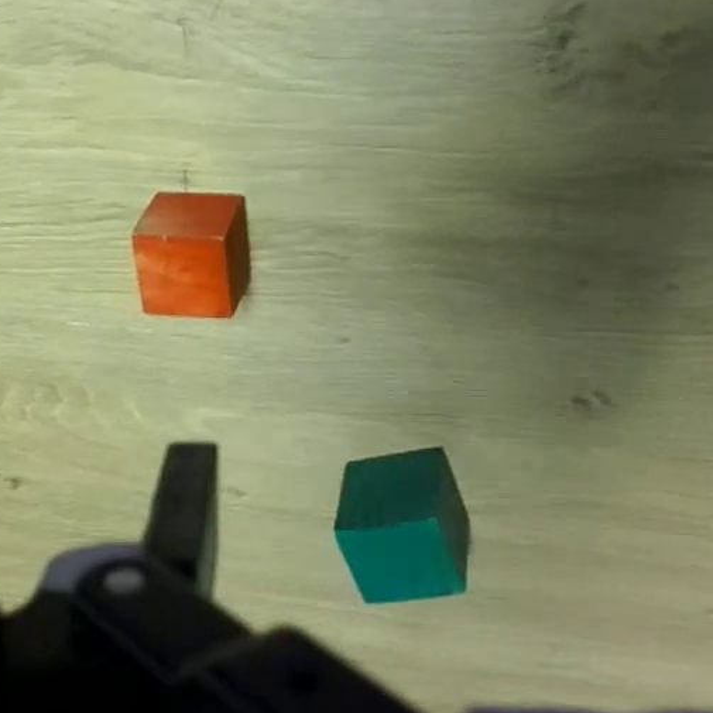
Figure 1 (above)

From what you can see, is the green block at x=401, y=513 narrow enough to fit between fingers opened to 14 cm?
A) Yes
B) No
A
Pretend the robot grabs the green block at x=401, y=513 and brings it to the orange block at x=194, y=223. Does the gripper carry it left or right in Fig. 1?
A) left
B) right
A
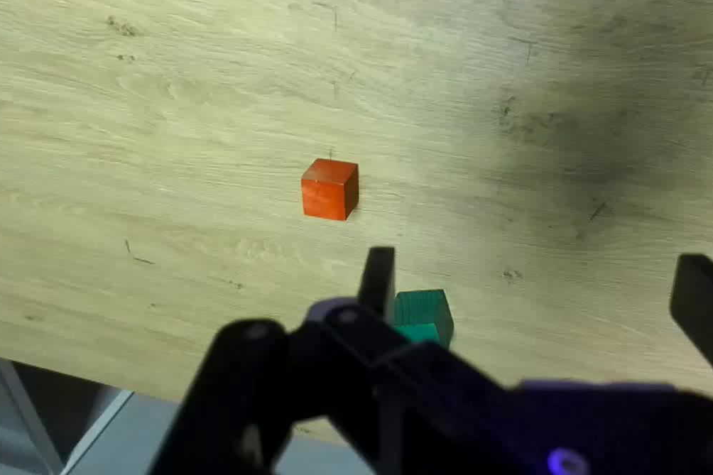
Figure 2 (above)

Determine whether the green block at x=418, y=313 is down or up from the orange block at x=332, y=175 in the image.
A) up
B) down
B
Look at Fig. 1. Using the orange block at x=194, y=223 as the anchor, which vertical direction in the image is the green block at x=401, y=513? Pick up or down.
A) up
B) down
B
